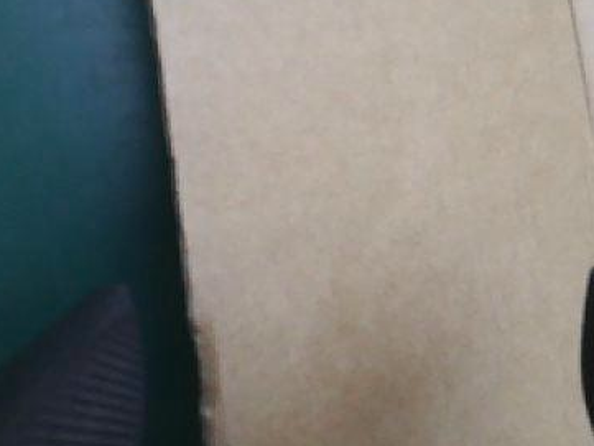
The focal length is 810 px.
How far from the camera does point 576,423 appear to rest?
173mm

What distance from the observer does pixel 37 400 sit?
0.090 metres

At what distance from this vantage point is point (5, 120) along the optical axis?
0.150m

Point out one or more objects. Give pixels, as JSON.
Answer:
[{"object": "brown box", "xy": [375, 65]}]

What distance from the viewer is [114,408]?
111 millimetres

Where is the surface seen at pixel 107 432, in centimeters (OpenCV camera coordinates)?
(-2.4, 2.6, 10.9)

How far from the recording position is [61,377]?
0.312 ft

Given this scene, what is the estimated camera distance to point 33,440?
3.49 inches

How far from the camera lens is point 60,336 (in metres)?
0.103

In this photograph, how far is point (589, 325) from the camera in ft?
0.382
